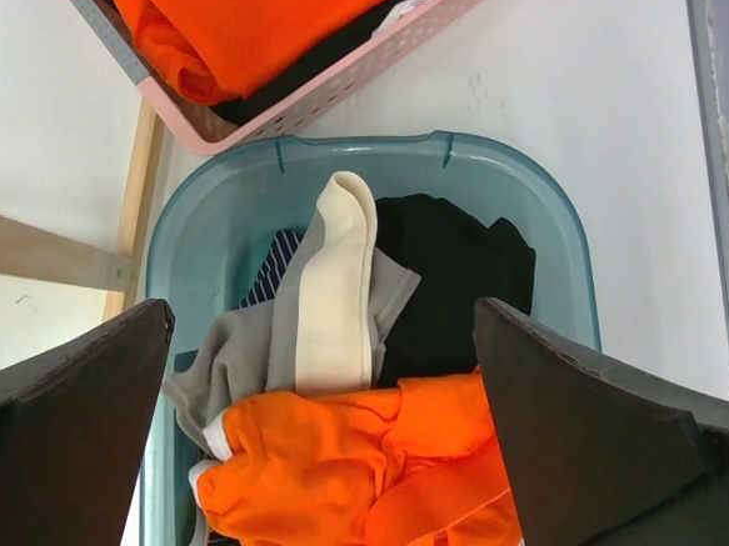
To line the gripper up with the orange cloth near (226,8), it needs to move 5.8cm left.
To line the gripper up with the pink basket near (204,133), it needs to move 7.2cm left.
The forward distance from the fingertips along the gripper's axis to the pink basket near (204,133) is 18.0cm.
